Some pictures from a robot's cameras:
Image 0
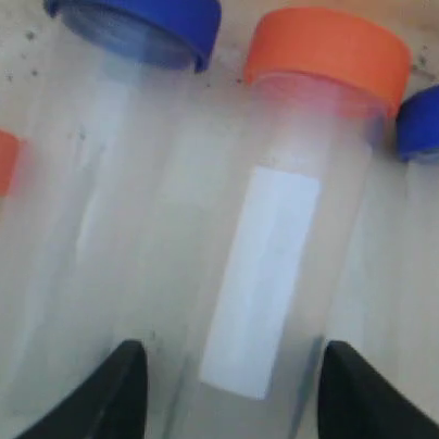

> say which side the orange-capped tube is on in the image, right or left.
Right.
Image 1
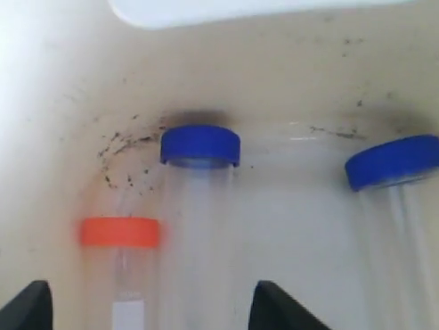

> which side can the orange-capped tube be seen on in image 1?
Left.
